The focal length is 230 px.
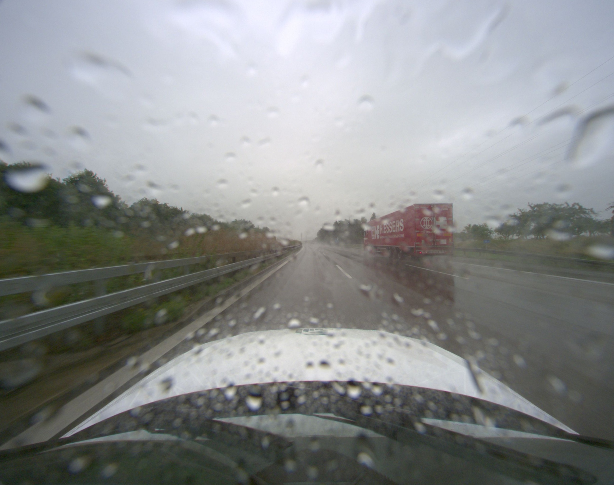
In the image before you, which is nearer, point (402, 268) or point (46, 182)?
point (402, 268)

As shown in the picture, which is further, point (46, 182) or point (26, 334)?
point (46, 182)

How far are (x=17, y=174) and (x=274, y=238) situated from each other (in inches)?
1084

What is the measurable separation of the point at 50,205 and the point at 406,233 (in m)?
38.4

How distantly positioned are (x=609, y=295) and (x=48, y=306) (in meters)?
12.8

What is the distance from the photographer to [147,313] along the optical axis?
4400mm

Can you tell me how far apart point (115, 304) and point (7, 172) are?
37130 millimetres

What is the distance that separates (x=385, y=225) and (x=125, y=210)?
39.4 m

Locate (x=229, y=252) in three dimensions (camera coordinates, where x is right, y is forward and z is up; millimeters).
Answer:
(-3905, 10941, -512)

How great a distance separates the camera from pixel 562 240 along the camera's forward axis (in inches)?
669

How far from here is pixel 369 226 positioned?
2853 centimetres

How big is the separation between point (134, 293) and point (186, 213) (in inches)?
2286

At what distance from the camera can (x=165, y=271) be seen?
22.8ft

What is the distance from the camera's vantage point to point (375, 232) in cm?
2552

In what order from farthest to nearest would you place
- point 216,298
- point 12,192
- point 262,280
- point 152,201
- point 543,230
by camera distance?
1. point 152,201
2. point 543,230
3. point 12,192
4. point 262,280
5. point 216,298

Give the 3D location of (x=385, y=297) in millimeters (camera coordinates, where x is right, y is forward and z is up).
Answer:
(2038, 6330, -1526)

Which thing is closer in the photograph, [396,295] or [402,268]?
[396,295]

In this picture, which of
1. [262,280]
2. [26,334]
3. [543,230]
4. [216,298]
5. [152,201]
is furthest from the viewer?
[152,201]

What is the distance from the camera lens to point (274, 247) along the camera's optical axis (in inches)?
899

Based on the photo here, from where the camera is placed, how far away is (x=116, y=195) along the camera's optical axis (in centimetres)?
3715

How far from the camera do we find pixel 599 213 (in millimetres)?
28776

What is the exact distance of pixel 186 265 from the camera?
264 inches

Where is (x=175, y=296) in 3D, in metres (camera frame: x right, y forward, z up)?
(-3.59, 6.06, -1.43)
